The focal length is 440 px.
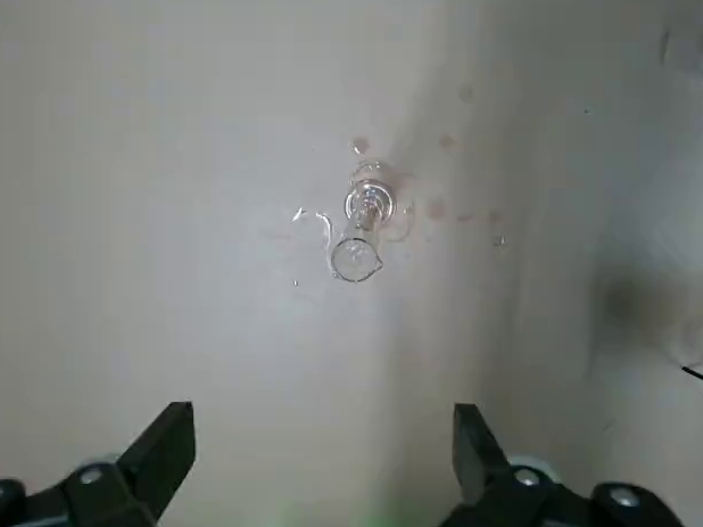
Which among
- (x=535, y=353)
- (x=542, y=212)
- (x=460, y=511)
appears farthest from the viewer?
(x=535, y=353)

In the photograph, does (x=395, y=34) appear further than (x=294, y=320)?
No

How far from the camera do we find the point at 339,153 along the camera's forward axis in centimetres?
50.4

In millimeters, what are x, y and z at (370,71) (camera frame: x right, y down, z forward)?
(20, -208, 478)

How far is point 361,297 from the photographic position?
550 mm

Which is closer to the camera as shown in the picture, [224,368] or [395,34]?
[395,34]

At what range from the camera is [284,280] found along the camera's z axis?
1.810 ft

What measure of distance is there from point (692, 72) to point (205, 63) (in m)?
0.52

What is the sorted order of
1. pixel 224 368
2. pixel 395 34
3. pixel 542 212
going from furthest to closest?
pixel 224 368 → pixel 542 212 → pixel 395 34

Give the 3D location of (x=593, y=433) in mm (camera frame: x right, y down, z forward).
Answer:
(319, 224, 577)

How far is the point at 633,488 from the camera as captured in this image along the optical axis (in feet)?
0.30

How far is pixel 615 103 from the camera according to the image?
46.9cm

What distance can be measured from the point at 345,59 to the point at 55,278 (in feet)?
1.52

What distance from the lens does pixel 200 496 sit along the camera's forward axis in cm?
65.5

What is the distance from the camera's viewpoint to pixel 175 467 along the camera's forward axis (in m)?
0.13

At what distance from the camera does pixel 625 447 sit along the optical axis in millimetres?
579

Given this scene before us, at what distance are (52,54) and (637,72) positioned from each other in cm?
64.0

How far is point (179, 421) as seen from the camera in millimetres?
129

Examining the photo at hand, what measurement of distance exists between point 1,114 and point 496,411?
71.5 cm

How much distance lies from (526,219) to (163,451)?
0.48 meters

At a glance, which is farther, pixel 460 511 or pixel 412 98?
pixel 412 98

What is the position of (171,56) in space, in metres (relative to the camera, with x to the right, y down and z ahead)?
(-0.201, -0.231, 0.489)

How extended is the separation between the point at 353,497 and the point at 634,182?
1.808 feet
